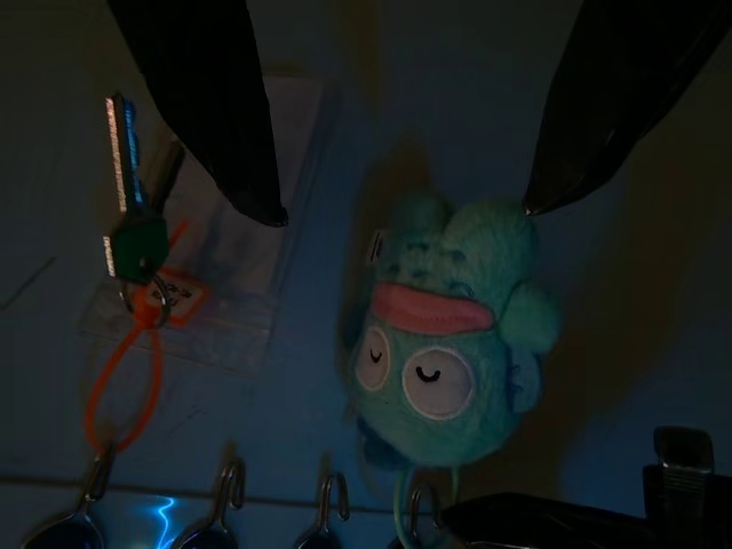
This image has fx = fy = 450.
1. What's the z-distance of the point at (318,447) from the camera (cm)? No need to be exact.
18
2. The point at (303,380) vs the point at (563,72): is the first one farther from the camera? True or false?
true
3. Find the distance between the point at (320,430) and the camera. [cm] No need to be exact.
18
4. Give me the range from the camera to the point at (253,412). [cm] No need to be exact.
17
